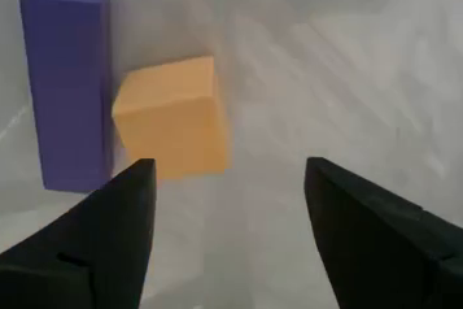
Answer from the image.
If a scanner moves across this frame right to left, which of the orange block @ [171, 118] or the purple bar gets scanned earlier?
The orange block.

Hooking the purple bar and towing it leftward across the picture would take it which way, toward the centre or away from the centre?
Away from the centre.

